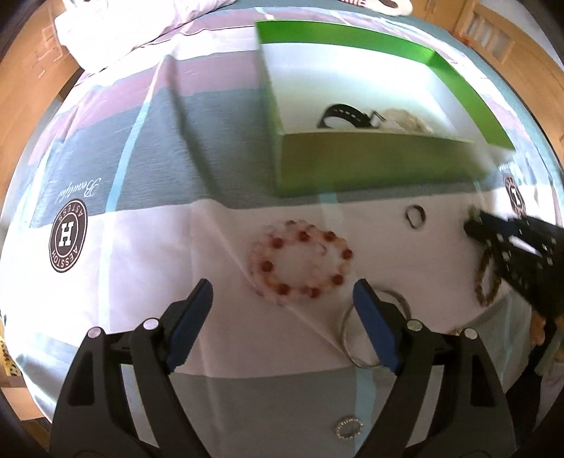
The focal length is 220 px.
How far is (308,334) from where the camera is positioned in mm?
133

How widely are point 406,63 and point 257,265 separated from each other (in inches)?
13.93

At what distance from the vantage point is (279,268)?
0.148 meters

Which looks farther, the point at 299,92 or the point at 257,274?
the point at 299,92

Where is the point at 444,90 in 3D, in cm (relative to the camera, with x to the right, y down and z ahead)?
(24.4, -20.2, 20.9)

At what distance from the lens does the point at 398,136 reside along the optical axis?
108 millimetres

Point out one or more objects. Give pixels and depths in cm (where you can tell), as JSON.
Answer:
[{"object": "small dark ring", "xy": [415, 217]}, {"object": "thin silver bangle", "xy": [347, 331]}, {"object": "small round silver brooch", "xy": [348, 426]}, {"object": "open green cardboard box", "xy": [370, 162], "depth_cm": 13.3}, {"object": "black strap", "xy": [347, 115], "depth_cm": 18.6}]

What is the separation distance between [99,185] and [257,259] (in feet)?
0.618

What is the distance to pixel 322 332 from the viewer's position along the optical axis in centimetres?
13.3

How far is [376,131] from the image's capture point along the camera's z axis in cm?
10.4

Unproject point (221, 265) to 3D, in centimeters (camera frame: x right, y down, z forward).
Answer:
(-4.3, 2.9, 14.7)

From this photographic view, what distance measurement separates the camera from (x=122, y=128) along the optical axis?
194 mm

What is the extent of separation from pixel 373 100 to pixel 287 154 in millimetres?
187

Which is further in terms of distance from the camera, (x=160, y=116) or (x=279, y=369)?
(x=160, y=116)

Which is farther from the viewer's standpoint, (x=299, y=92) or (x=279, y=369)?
(x=299, y=92)

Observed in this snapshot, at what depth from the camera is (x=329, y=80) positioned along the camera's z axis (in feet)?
0.740

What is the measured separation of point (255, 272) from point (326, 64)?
277 millimetres

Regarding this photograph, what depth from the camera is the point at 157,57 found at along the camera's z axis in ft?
0.857
